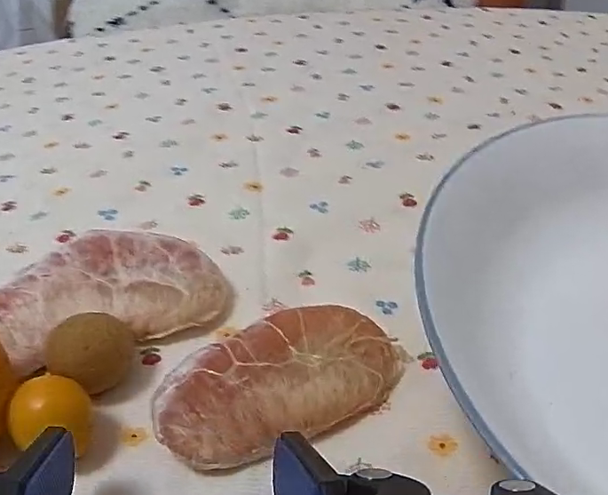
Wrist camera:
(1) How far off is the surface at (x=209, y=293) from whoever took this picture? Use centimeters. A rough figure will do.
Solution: ~22 centimeters
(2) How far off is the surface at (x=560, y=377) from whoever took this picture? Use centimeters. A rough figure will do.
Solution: ~19 centimeters
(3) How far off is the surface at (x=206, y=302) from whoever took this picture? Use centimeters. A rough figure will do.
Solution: ~21 centimeters
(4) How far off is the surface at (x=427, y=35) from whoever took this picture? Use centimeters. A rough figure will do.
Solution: ~42 centimeters
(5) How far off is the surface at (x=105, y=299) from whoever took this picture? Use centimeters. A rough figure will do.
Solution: ~21 centimeters
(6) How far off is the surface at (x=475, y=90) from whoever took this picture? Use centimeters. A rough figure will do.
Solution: ~36 centimeters
